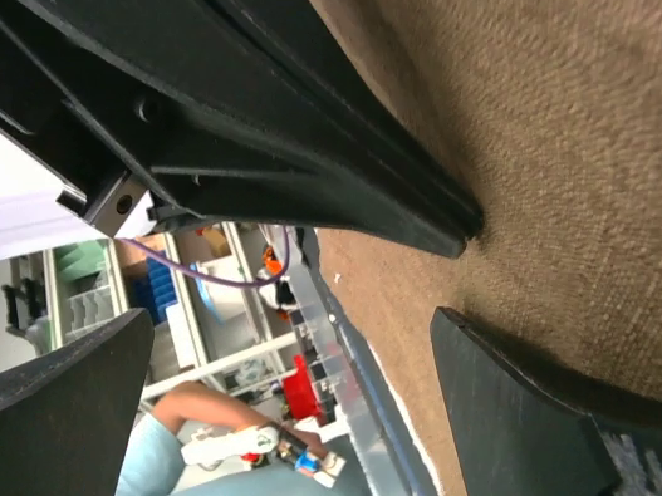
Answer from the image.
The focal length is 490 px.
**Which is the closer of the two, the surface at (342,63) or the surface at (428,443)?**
The surface at (342,63) is closest.

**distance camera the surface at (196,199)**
About 5.5 in from the camera.

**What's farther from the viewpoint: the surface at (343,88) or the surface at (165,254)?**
The surface at (165,254) is farther.

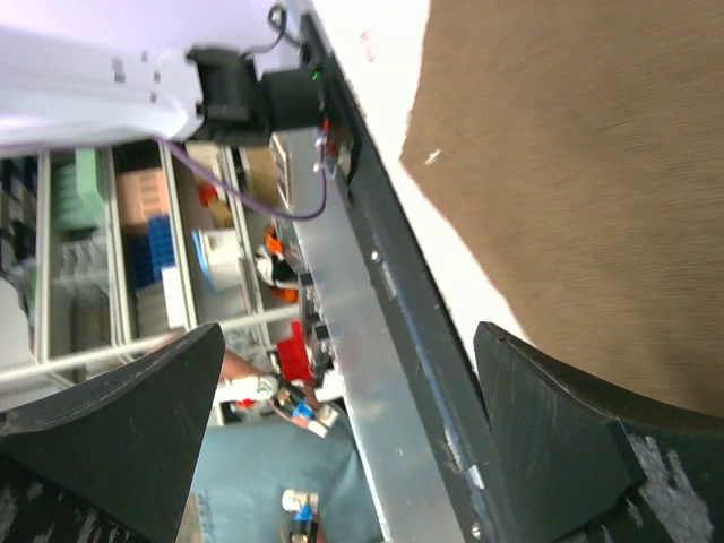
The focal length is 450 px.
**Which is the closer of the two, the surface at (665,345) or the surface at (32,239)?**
The surface at (665,345) is closest.

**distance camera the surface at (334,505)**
About 37.3 in from the camera.

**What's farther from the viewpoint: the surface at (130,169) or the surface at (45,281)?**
The surface at (130,169) is farther.

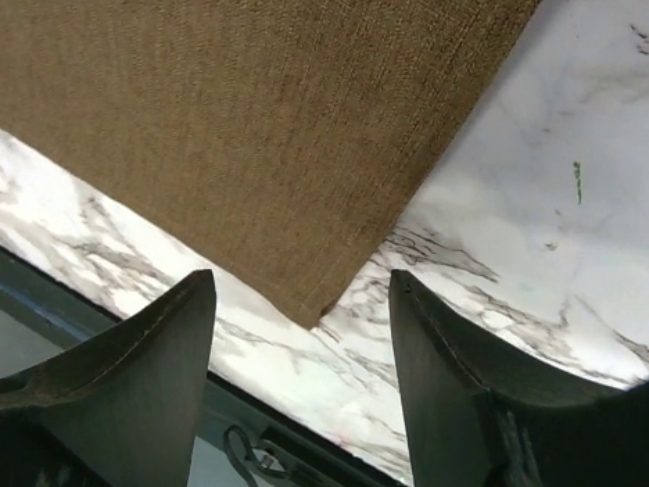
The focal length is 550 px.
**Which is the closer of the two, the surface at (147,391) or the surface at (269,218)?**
The surface at (147,391) is closest.

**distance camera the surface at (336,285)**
About 8.8 in from the camera.

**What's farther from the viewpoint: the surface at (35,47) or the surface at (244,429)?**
The surface at (244,429) is farther.

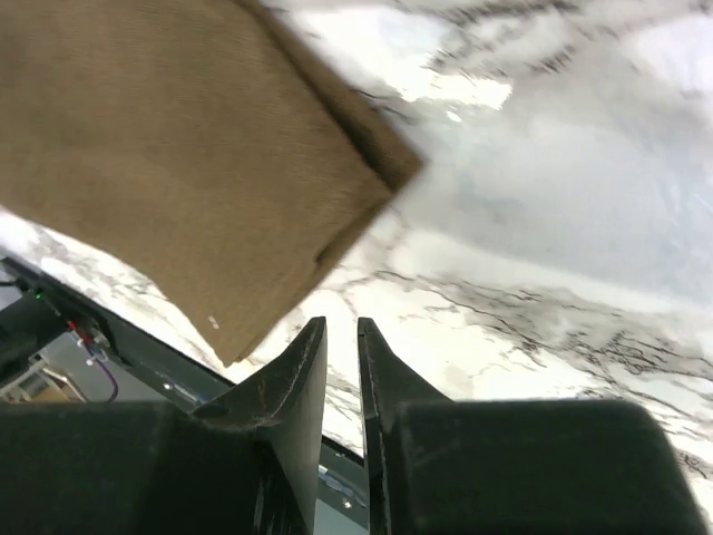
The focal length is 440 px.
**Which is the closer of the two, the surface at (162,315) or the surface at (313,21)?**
The surface at (313,21) is closest.

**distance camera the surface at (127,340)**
About 18.9 in from the camera.

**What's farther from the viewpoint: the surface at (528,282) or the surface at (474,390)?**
The surface at (474,390) is farther.

